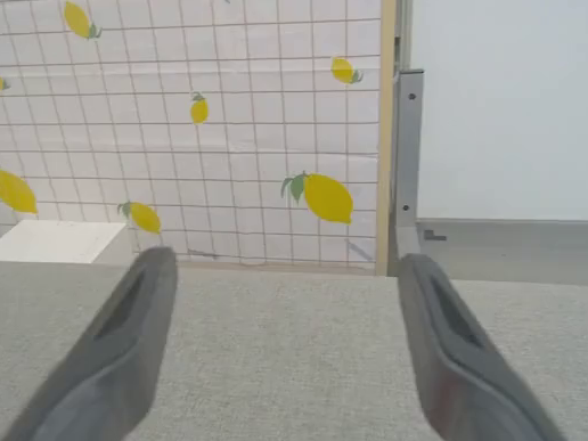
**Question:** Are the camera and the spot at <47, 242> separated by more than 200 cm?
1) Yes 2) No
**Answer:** 2

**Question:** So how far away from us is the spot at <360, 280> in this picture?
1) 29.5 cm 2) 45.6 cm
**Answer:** 2

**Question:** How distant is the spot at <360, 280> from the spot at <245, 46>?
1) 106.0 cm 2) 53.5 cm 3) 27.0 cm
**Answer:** 2

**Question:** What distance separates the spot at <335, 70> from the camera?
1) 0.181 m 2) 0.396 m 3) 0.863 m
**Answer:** 3

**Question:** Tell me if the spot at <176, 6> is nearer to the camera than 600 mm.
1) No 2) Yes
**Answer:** 1

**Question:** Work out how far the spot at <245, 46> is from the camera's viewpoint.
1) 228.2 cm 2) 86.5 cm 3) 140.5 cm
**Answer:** 2

